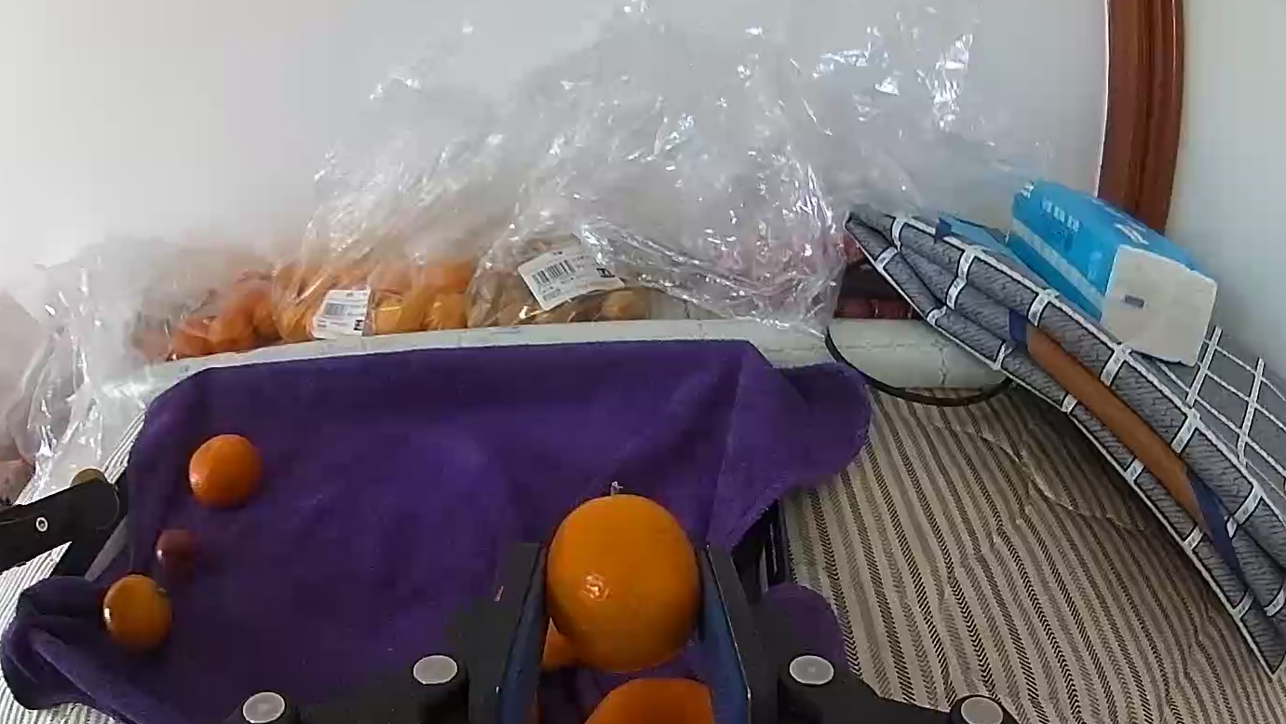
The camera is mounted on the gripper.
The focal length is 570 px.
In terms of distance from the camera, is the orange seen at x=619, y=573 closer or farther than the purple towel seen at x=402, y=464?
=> Closer.
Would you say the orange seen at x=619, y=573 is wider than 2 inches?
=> No.
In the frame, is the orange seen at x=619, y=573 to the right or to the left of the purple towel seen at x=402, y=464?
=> Right.
